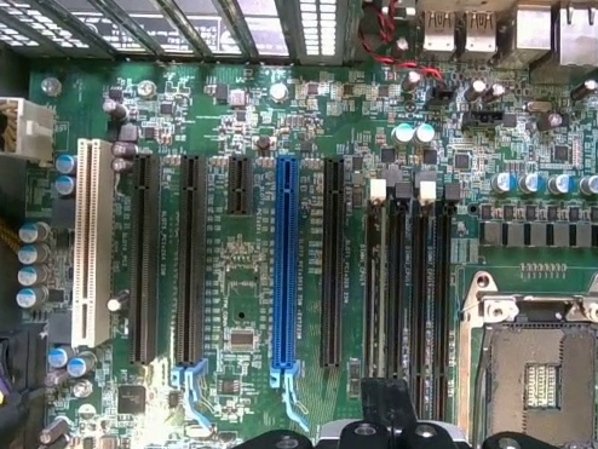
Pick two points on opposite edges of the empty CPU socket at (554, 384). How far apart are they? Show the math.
Physical size ≈ 5.0 cm
Edges: (487, 382), (595, 386)
Apparent size = √((595 - 487)² + (386 - 382)²) = 108 px
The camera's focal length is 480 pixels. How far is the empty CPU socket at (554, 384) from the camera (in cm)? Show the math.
Depth = focal length · physical size / apparent size = 480 · 5.0 / 108 = 22.2 cm
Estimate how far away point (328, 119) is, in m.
0.215
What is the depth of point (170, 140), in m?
0.211
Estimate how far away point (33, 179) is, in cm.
20.7
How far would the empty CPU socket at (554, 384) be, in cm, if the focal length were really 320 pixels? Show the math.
Depth = focal length · physical size / apparent size = 320 · 5.0 / 108 = 14.8 cm
